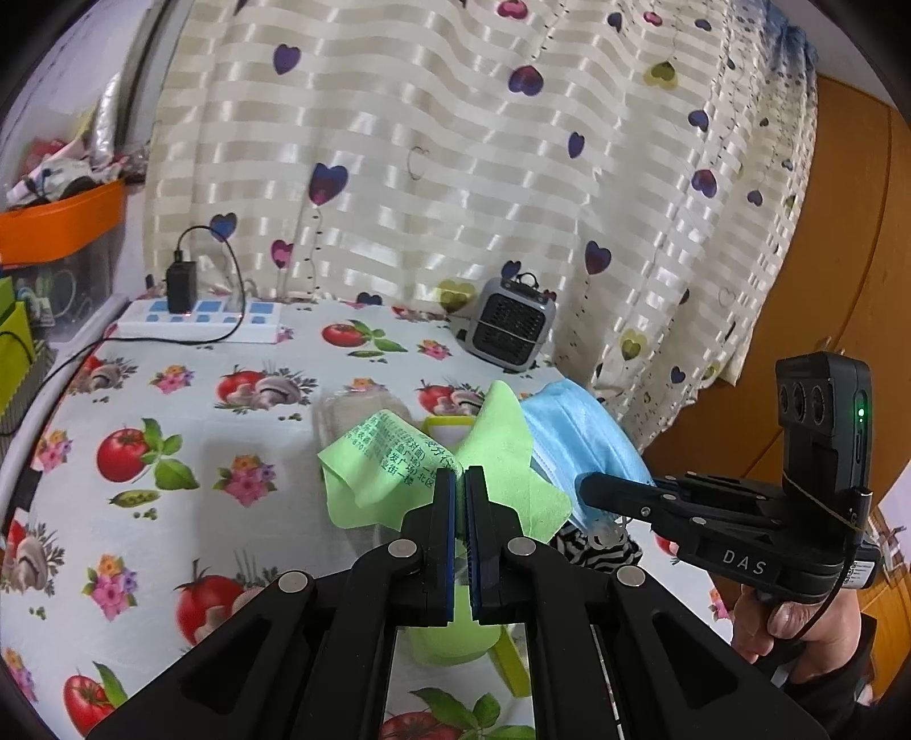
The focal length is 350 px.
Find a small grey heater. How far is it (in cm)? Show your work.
Position in the image: (513, 317)
Edges: (476, 302), (546, 334)
Size in pixels = sqrt((546 - 476)^2 + (334 - 302)^2) = 77 px
Actual size: about 11.8 cm
Distance from the camera = focal length * actual size / size in pixels = 350 * 11.8 / 77 = 53.6 cm
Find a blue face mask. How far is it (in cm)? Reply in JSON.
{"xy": [577, 438], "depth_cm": 17.1}
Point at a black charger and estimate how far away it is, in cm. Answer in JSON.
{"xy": [181, 273], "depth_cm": 33.7}
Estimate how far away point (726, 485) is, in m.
0.157
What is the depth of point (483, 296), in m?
0.526
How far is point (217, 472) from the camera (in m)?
0.256
